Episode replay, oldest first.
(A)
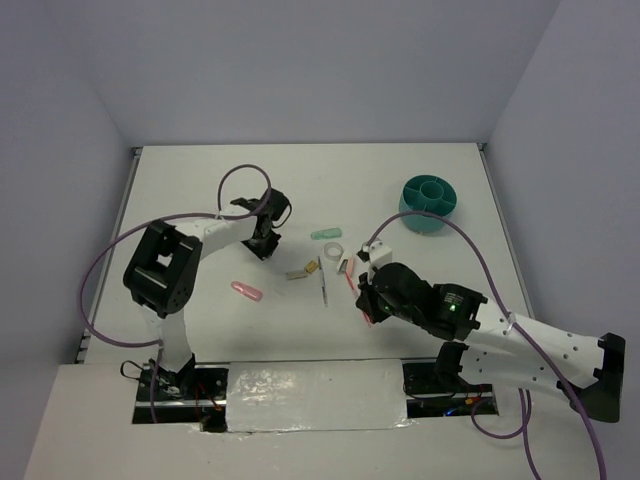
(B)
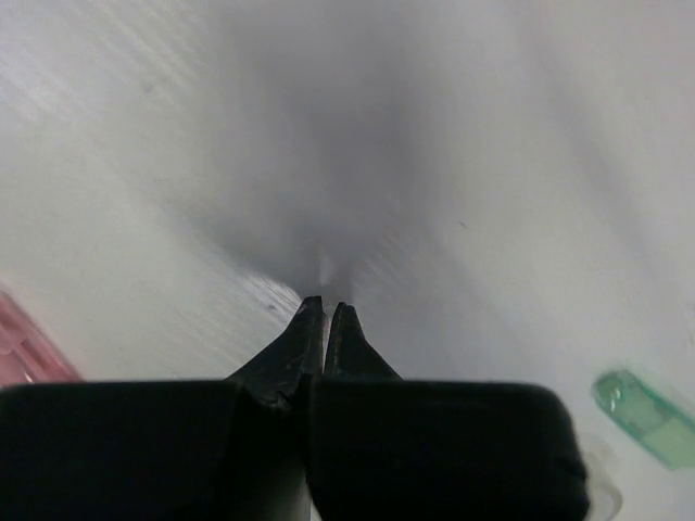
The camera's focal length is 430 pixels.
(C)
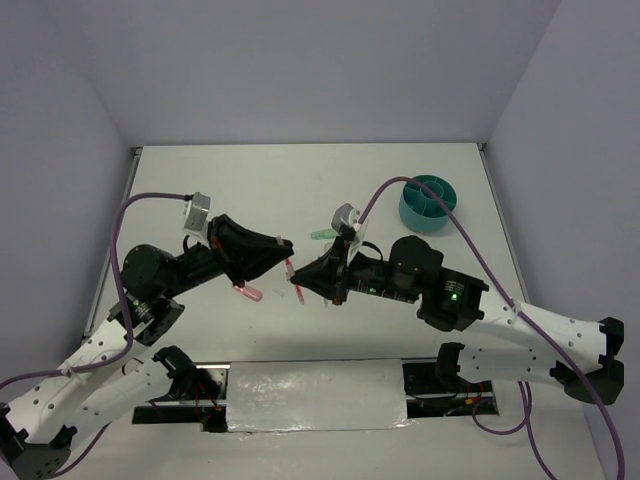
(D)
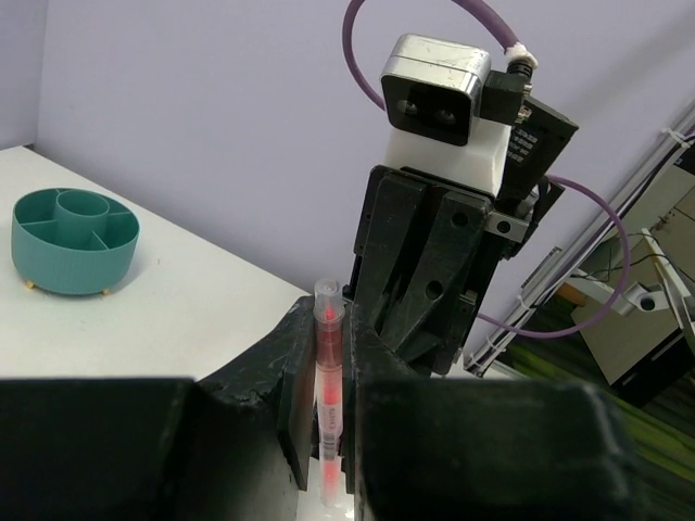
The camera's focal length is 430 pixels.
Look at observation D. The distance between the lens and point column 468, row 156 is 201 mm.
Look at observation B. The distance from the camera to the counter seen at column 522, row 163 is 137 mm.
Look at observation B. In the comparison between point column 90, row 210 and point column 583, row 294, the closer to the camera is point column 90, row 210.
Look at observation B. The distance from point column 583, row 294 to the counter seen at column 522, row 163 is 66 mm.
